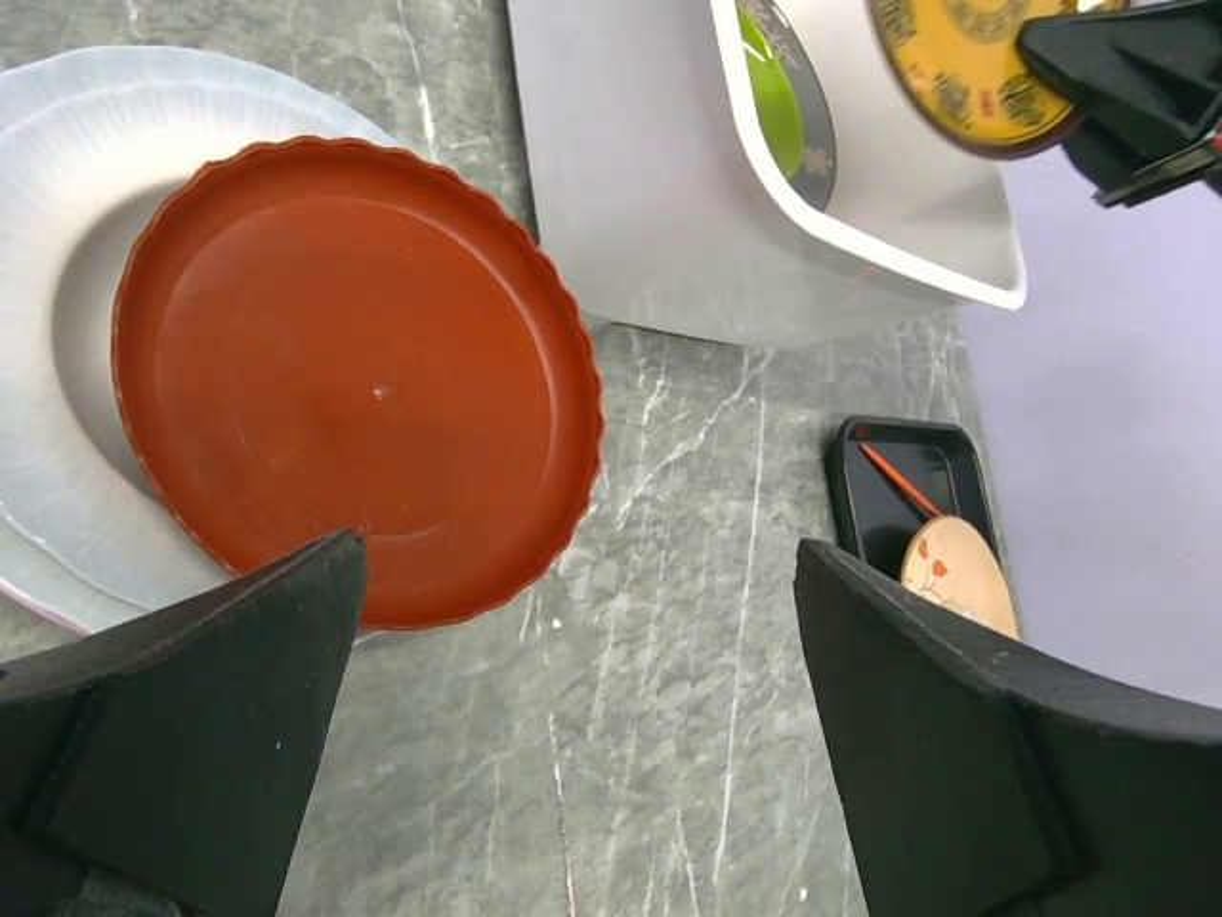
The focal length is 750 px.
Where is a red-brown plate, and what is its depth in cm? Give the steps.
Location: (350, 348)
Edge pixels: (123, 278), (595, 476)
Size in pixels = sqrt((595 - 123)^2 + (476 - 278)^2) = 512 px
Real size ≈ 17.3 cm
Depth = focal length * real size / size in pixels = 750 * 17.3 / 512 = 25.3 cm
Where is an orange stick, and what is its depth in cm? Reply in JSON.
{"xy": [884, 467], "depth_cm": 61.7}
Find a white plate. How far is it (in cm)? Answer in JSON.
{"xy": [107, 125], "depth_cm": 22.5}
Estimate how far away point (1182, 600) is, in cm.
70.0
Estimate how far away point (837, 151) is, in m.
0.496
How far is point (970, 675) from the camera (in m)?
0.080
